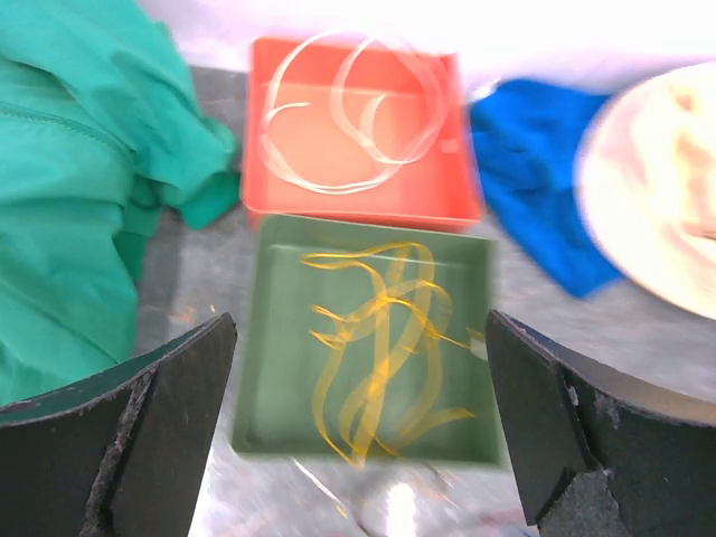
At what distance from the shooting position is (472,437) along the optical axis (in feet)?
1.21

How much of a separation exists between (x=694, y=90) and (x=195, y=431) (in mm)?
502

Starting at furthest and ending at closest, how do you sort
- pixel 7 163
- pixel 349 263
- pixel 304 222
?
pixel 349 263, pixel 304 222, pixel 7 163

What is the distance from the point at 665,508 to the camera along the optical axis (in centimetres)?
6.3

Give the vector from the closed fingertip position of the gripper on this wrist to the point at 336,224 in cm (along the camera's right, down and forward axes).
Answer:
(-2.2, -5.6, 21.5)

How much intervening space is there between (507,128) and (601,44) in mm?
130

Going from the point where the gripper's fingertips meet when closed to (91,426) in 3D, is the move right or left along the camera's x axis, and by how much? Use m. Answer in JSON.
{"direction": "left", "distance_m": 0.043}

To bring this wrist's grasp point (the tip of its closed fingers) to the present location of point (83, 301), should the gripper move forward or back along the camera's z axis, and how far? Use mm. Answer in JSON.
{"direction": "forward", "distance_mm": 116}

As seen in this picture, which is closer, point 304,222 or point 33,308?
point 33,308

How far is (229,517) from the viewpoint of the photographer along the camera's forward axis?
1.076 feet

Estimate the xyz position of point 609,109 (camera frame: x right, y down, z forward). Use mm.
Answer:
(274, -180, 486)

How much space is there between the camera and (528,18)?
430 millimetres

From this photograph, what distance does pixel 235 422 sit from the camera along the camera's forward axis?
30.0 cm

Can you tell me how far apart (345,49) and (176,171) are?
207 mm

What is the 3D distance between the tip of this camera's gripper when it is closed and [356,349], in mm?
245

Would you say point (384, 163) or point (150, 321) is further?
point (384, 163)

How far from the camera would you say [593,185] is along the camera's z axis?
47.1cm

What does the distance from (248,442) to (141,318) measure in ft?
0.45

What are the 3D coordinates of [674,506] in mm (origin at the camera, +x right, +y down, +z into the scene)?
(44, 33, 61)

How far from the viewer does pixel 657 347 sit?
453 mm

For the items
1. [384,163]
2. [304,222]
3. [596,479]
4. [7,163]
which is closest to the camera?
[596,479]

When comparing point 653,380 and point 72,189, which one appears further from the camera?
point 653,380

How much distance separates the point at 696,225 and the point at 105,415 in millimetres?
477

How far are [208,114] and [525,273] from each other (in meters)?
0.36

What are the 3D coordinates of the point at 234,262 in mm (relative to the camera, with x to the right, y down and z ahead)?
(-117, -7, 395)

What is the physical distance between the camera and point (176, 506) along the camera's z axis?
103 millimetres

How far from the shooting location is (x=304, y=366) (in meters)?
0.38
